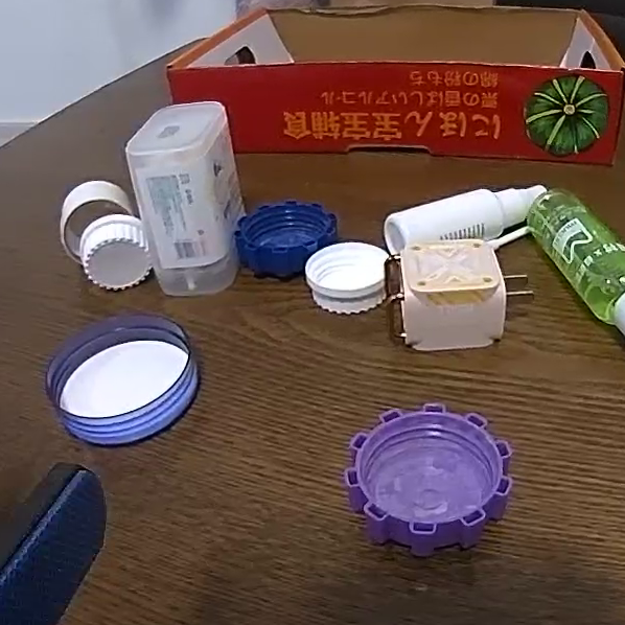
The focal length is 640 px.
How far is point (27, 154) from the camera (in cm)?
51.5
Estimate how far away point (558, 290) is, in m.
0.30
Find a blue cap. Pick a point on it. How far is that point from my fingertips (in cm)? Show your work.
Where the fingertips would meet: at (378, 454), depth: about 12.9 cm
Blue cap: at (280, 235), depth: about 34.0 cm
Forward = object depth - fingertip depth = 34.0 - 12.9 = 21.1 cm
Right of the fingertips: about -5.0 cm
Down from the fingertips: about -5.9 cm
Distance = sqrt(forward^2 + right^2 + down^2) = sqrt(21.1^2 + (-5.0)^2 + (-5.9)^2) = 22.5 cm
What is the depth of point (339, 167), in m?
0.43
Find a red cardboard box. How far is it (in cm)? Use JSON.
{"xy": [443, 79], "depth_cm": 40.4}
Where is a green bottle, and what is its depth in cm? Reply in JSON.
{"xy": [571, 235], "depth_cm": 29.3}
